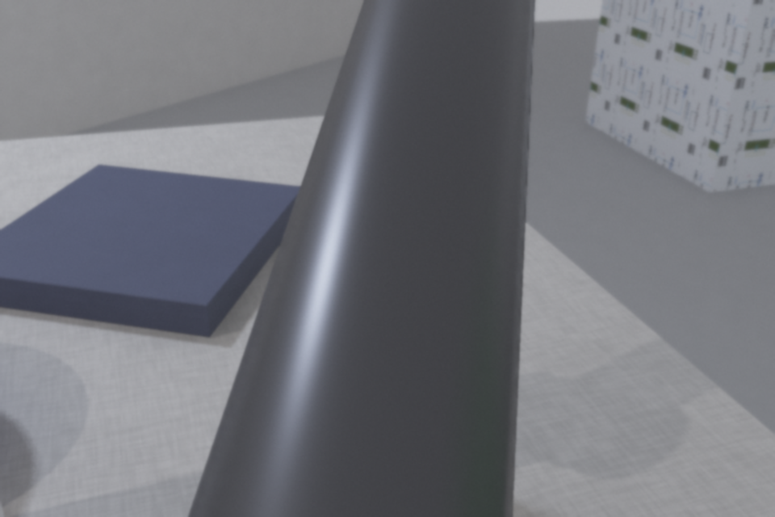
depth to the box @ <144, 248>: 63 centimetres
more distant: the spot at pixel <47, 443> or the spot at pixel <295, 195>: the spot at pixel <295, 195>
camera range to the spot at pixel <612, 240>: 244 centimetres
front-most of the spot at pixel <421, 44>, the spot at pixel <607, 321>: the spot at pixel <421, 44>
which farther the spot at pixel <253, 370> or the spot at pixel <493, 2>: the spot at pixel <493, 2>
